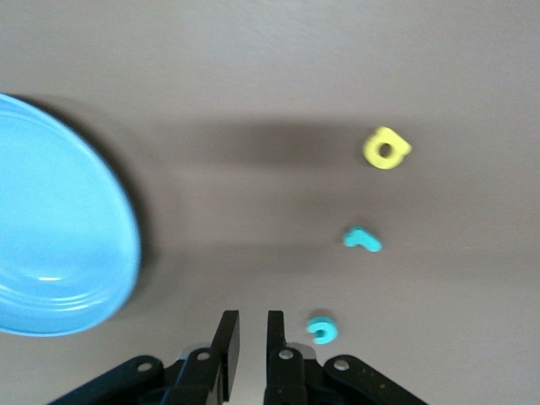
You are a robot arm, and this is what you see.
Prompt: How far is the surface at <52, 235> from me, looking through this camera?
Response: 10.2 inches

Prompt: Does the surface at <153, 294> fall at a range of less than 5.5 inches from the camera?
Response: no

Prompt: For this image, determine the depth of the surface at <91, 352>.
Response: 12.4 inches

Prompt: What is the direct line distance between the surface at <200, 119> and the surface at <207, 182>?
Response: 1.8 inches

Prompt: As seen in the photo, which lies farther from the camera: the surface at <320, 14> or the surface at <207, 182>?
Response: the surface at <207, 182>

